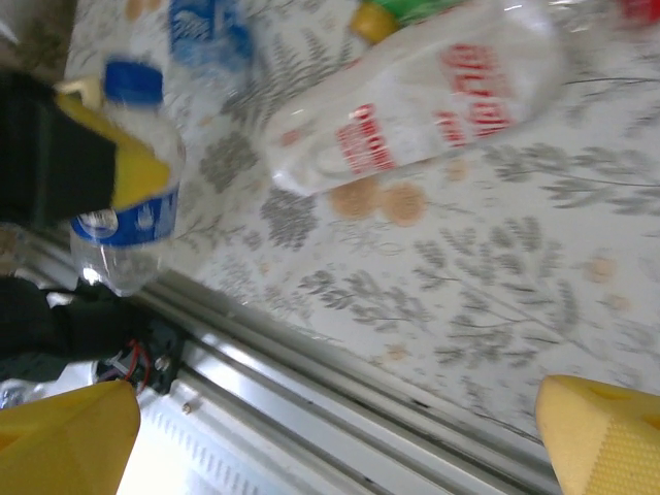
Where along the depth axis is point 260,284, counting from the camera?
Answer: Around 34.1 cm.
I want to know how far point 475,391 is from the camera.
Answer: Around 24.4 cm.
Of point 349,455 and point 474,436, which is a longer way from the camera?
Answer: Point 349,455.
